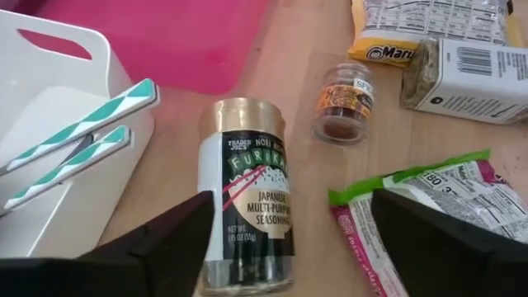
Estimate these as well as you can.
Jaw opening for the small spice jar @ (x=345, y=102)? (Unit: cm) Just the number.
3.7
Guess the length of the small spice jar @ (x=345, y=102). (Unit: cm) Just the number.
6.3
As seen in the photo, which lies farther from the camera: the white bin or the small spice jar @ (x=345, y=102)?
white bin
